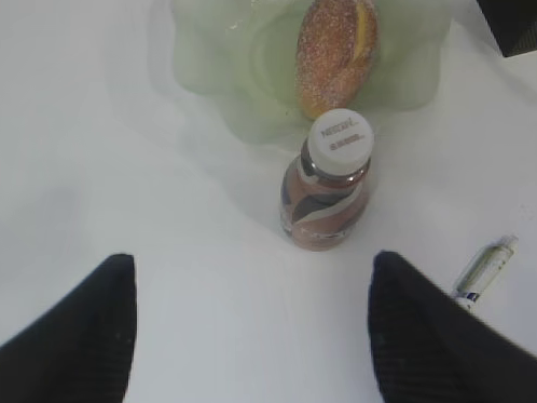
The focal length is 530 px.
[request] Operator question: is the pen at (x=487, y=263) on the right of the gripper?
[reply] yes
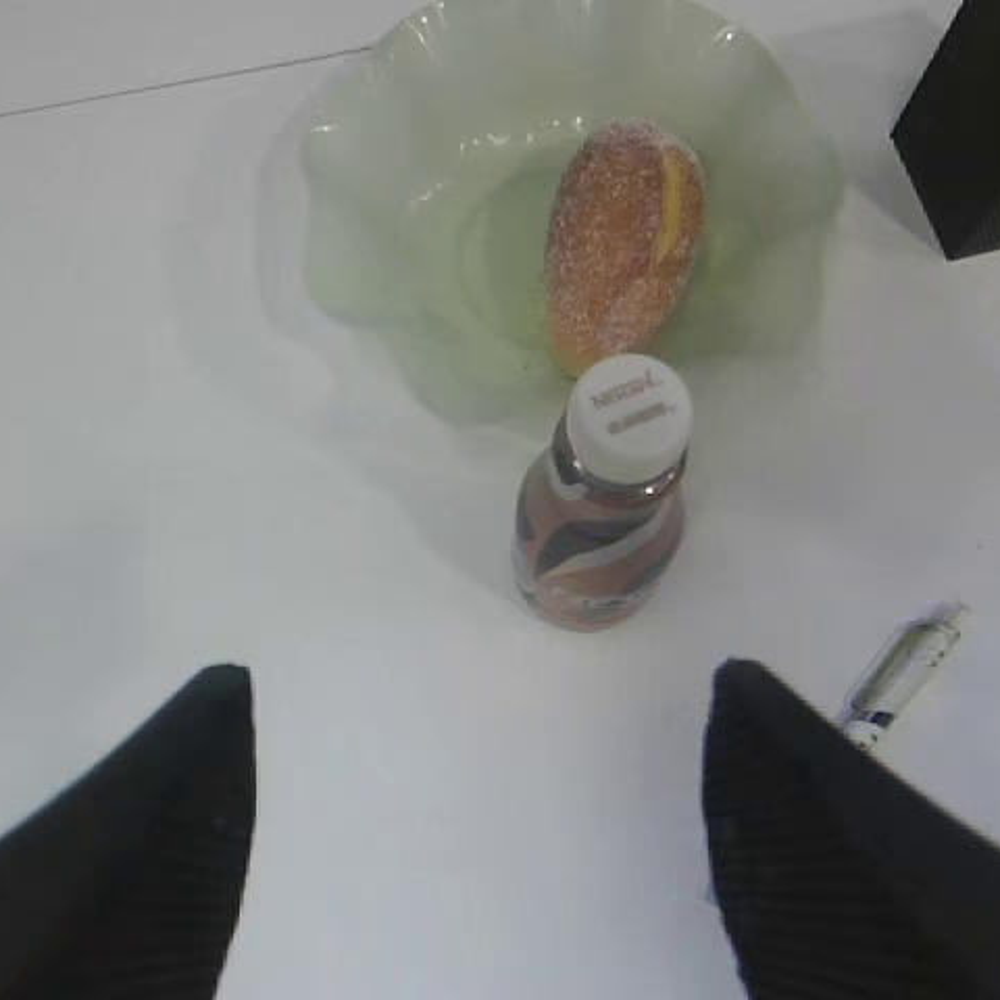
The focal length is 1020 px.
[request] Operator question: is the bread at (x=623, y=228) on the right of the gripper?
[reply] yes
